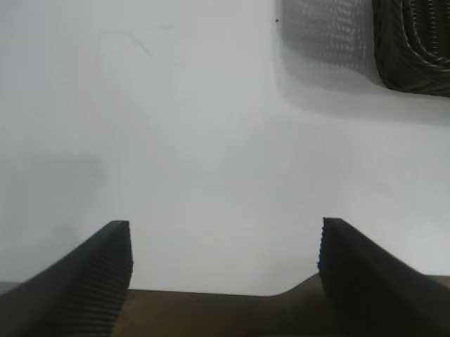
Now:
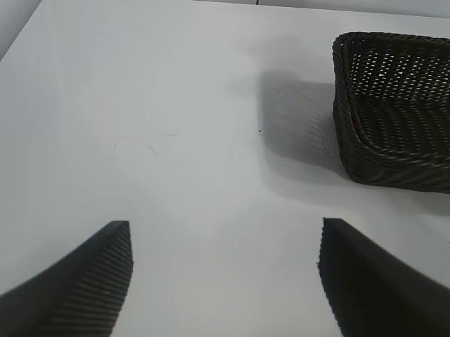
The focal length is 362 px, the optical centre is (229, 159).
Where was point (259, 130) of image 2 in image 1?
[276, 20]
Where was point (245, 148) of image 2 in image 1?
[258, 44]
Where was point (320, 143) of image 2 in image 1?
[352, 37]
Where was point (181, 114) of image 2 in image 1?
out of view
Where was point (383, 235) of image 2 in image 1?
[414, 155]
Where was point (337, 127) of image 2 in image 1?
[375, 15]
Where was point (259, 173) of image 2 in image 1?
[274, 78]
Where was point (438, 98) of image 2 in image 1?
out of view
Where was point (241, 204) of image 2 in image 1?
[251, 119]
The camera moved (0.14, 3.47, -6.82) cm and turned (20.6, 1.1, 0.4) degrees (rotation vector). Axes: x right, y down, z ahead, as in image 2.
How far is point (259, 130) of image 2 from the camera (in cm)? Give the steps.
In image 1: (276, 20)
Lens distortion: small
With the camera's turn undone = (276, 20) rotated by (-20.6, -1.1, -0.4) degrees = (266, 156)
Shift in y = 156 - 130 = 26 px
Pixels from centre = 156 - 159 = -3 px
Depth = (focal length × move down - pixels from centre × move ahead) / shift = (362 × 3.47 - (-3) × (-6.82)) / 26 = (1256.14 - 20.46) / 26 = 1235.68 / 26 = 47.5 cm
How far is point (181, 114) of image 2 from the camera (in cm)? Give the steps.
In image 1: out of view, so can't triangulate
Depth by eye ≈ 48.1 cm
